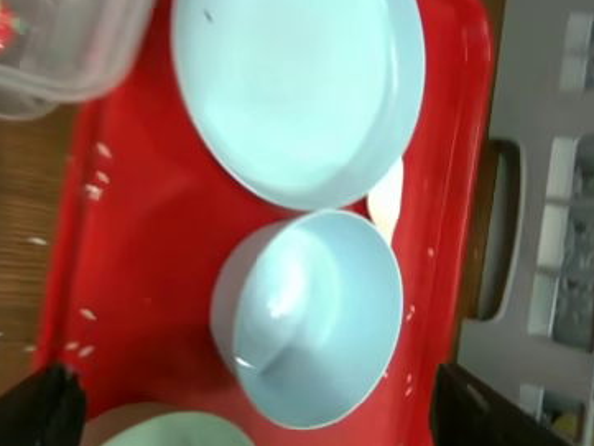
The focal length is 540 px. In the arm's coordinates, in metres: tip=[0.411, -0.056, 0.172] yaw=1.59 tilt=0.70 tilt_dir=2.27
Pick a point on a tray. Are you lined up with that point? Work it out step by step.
Tray: at (160, 214)
Where the gripper would land if it went straight down: (38, 257)
Gap right in the picture ≈ 0.060 m
Gap up in the picture ≈ 0.019 m
Picture right, in the arm's axes = (cos(yaw), sin(yaw)) = (cos(1.59), sin(1.59)) = (-0.019, 1.000)
Picture up, in the arm's axes = (-sin(yaw), cos(yaw)) = (-1.000, -0.019)
Move = gap right * picture right + gap up * picture up = 0.060 * (-0.019, 1.000) + 0.019 * (-1.000, -0.019) = (-0.020, 0.060) m
Goal = tip + move = (0.411, -0.056) + (-0.020, 0.060) = (0.391, 0.004) m
Length of the move = sqrt((-0.020)^2 + 0.060^2) = 0.063 m
Lined up (within 0.02 m)? 0.063 >= 0.02, so no
